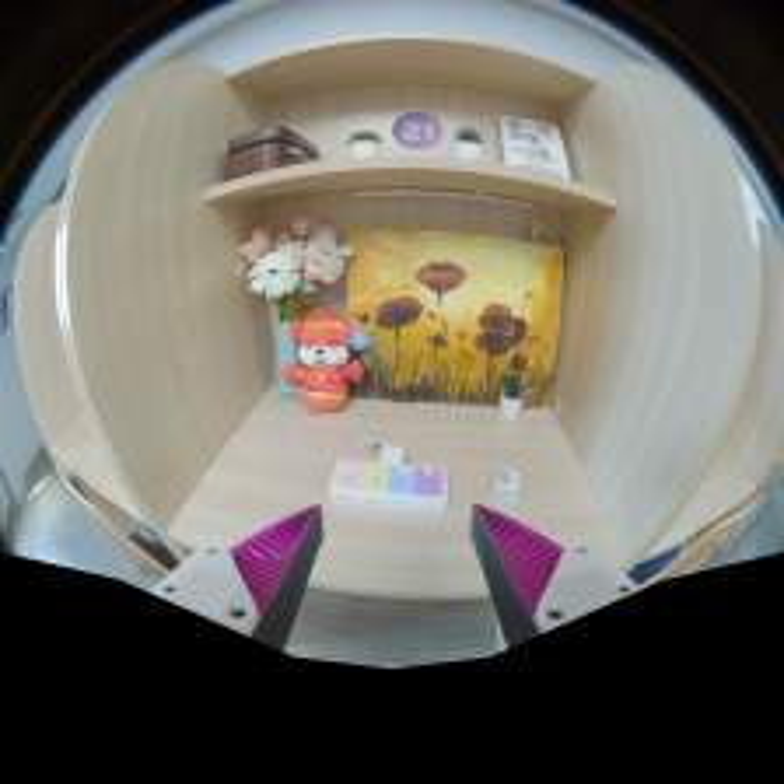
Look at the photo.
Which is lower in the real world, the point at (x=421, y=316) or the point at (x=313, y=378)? The point at (x=313, y=378).
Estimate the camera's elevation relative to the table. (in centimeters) Roughly 39 centimetres.
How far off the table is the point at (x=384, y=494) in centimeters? Roughly 4 centimetres.
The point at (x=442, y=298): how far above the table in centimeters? Roughly 25 centimetres.
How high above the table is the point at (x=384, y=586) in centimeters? Roughly 0 centimetres.
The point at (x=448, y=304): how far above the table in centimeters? Roughly 23 centimetres.
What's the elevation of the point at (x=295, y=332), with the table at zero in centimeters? Roughly 19 centimetres.
